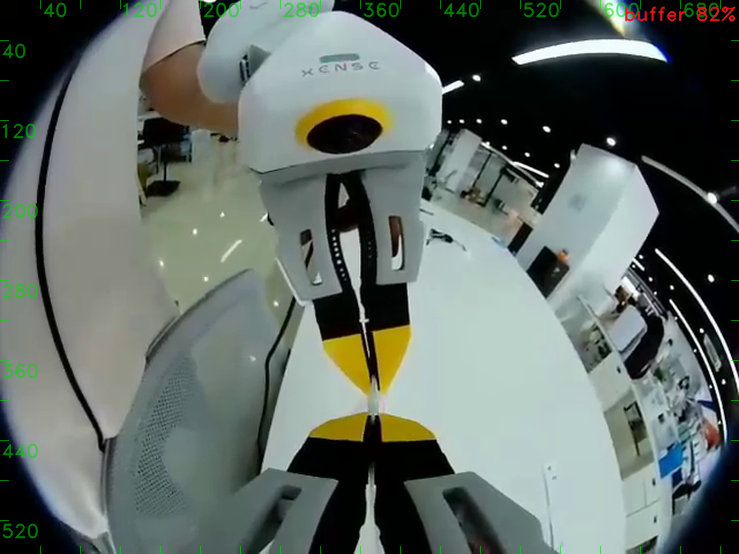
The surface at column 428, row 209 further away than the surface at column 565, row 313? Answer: no
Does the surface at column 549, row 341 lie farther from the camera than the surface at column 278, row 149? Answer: yes
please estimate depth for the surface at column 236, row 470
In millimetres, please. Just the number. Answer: 215
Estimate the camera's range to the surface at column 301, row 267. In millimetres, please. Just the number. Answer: 121
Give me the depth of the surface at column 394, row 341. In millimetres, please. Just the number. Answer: 137
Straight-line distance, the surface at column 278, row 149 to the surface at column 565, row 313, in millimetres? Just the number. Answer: 2933
